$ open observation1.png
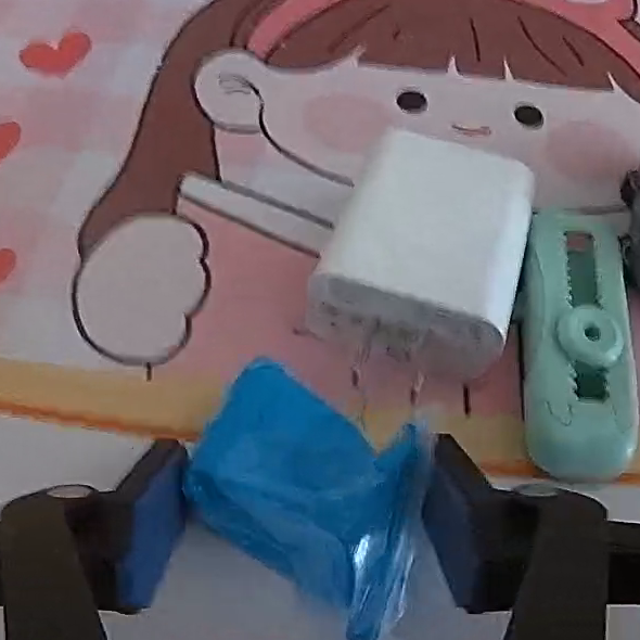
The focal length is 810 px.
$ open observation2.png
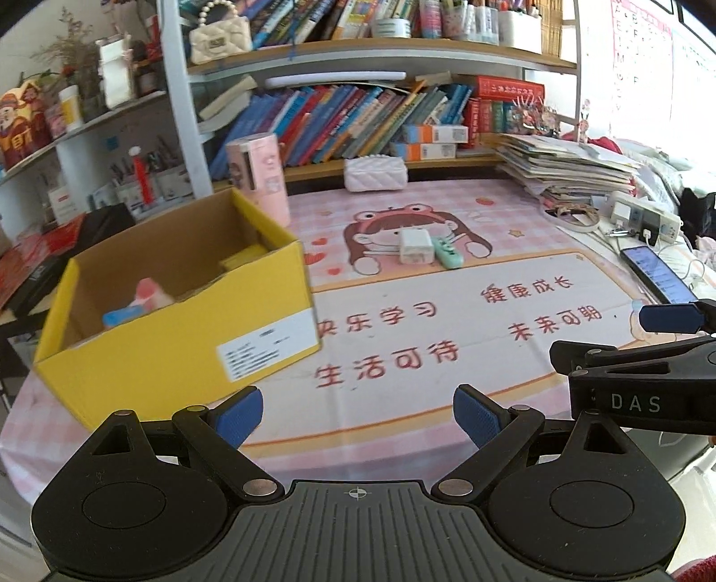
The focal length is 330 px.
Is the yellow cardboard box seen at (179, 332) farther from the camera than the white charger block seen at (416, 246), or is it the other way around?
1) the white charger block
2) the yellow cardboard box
1
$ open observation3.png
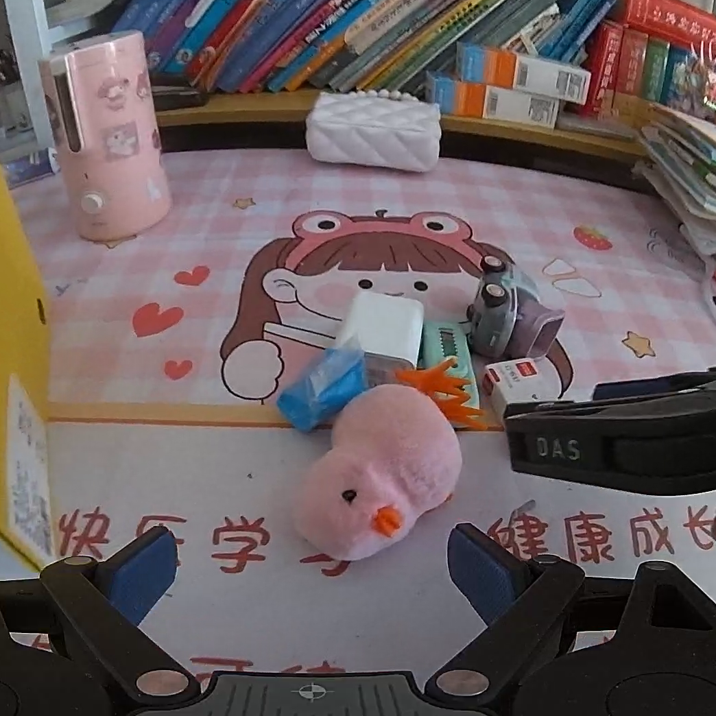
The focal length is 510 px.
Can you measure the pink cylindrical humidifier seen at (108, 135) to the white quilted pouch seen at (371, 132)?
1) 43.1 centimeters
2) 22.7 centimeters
2
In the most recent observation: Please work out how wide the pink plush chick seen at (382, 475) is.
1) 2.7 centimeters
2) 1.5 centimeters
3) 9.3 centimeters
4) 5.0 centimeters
4
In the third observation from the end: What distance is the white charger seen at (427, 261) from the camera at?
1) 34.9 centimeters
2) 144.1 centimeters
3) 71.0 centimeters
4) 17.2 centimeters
4
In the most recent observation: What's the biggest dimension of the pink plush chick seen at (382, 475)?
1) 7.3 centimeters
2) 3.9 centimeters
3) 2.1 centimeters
1
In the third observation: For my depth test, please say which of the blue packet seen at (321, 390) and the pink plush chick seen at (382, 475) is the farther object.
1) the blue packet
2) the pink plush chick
1
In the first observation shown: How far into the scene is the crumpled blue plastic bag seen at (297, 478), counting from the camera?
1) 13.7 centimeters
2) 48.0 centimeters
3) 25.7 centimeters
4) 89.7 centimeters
1
